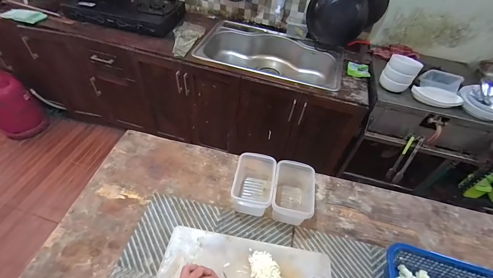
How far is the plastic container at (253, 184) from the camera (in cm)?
70.8
